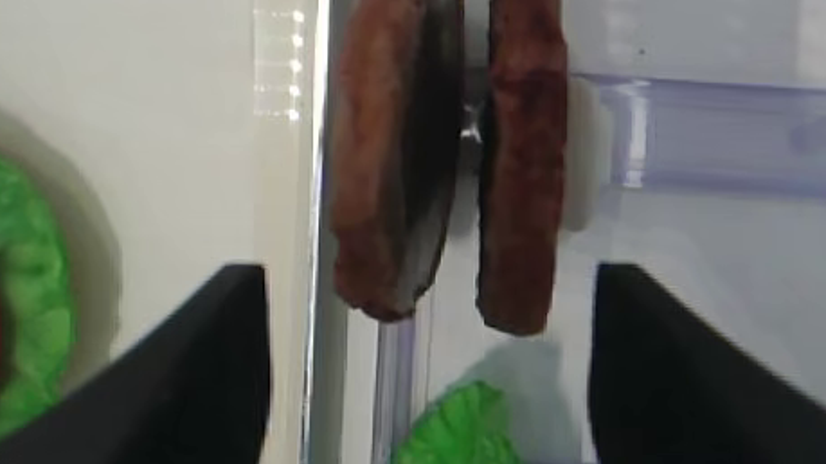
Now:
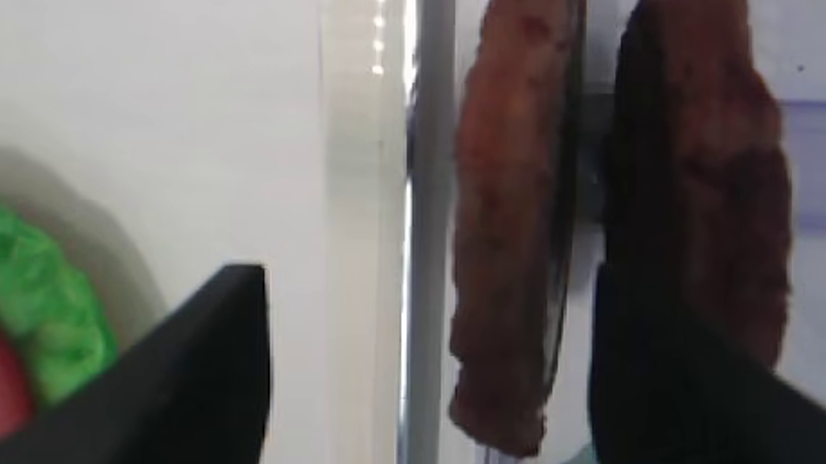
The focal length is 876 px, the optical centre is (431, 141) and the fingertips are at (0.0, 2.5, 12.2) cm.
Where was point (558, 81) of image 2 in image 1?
[414, 27]
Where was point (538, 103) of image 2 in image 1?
[396, 39]
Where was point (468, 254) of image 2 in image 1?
[341, 148]
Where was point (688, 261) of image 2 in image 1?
[496, 152]
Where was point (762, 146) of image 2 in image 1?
[548, 68]
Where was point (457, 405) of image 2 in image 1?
[335, 274]
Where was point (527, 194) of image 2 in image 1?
[383, 102]
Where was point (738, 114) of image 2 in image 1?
[535, 46]
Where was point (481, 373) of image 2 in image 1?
[349, 241]
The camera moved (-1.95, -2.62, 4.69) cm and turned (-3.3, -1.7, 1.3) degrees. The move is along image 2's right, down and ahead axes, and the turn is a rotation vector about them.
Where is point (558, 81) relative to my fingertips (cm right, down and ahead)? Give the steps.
Same point in image 1: (414, 27)
Lens distortion: small
Corrected for the turn = (414, 27) rotated by (3.3, 1.7, -1.3) degrees = (437, -25)
Disparity in x = 437 - 558 = -121 px
Pixels from centre = 437 - 431 = 6 px
Depth = (focal length × move right - pixels from centre × move ahead) / disparity = (876 × (-1.95) - 6 × 4.69) / (-121) = (-1708.2 - 28.14) / (-121) = -1736.34 / (-121) = 14.3 cm
Right of the camera = (x - centre x) × depth / focal length = (558 - 431) × 14.3 / 876 = 2.1 cm
Down from the camera = (y - centre y) × depth / focal length = (81 - 141) × 14.3 / 876 = -1.0 cm
Offset = (right, down, depth) - fingertips = (2.1, -1.0, 14.3) - (0.0, 2.5, 12.2) = (2.1, -3.5, 2.1) cm
Would closing now pinch that exact spot? no
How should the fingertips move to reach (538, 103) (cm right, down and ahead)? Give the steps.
Same point in image 1: (396, 39)
Lens distortion: small
Corrected for the turn = (396, 39) rotated by (3.3, 1.7, -1.3) degrees = (419, -12)
Disparity in x = 419 - 538 = -119 px
Pixels from centre = 419 - 431 = -12 px
Depth = (focal length × move right - pixels from centre × move ahead) / disparity = (876 × (-1.95) - (-12) × 4.69) / (-119) = (-1708.2 - (-56.28)) / (-119) = -1651.92 / (-119) = 13.9 cm
Right of the camera = (x - centre x) × depth / focal length = (538 - 431) × 13.9 / 876 = 1.7 cm
Down from the camera = (y - centre y) × depth / focal length = (103 - 141) × 13.9 / 876 = -0.6 cm
Offset = (right, down, depth) - fingertips = (1.7, -0.6, 13.9) - (0.0, 2.5, 12.2) = (1.7, -3.1, 1.7) cm
Would closing now pinch that exact spot? no
